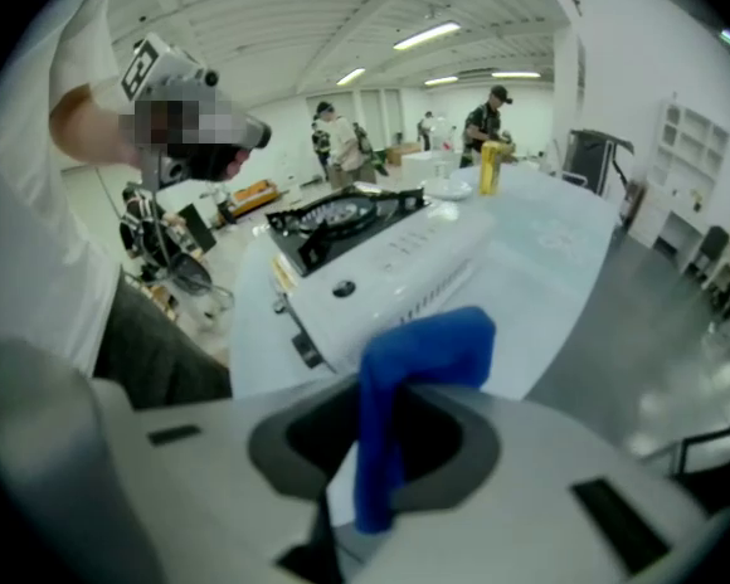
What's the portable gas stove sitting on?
a white table
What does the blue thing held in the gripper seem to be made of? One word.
fabric
Looking at this photo, what's the depth of the cloth near (415, 368)?
about 0.092 meters
Tell me which of pixel (370, 308) and pixel (378, 139) sits nearer to the lens.
pixel (370, 308)
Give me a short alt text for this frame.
Gripper view of a workshop table
